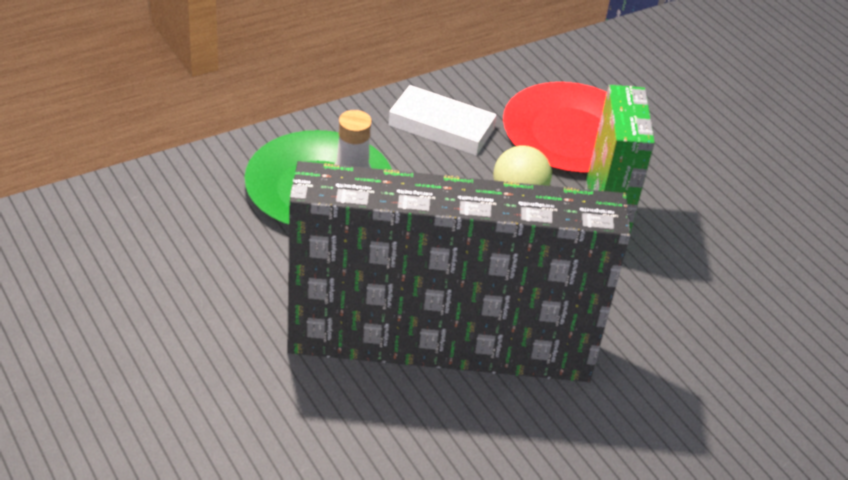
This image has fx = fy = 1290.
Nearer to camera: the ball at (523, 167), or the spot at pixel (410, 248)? the spot at pixel (410, 248)
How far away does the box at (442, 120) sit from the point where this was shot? 1.55 meters
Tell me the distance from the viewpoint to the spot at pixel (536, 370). 1.29 meters
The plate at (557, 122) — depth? 1.60 meters
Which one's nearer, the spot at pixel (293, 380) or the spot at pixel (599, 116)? the spot at pixel (293, 380)
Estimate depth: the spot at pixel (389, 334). 1.27 meters
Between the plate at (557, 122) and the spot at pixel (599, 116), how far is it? 0.06 meters
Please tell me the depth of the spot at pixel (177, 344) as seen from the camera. 1.29 meters
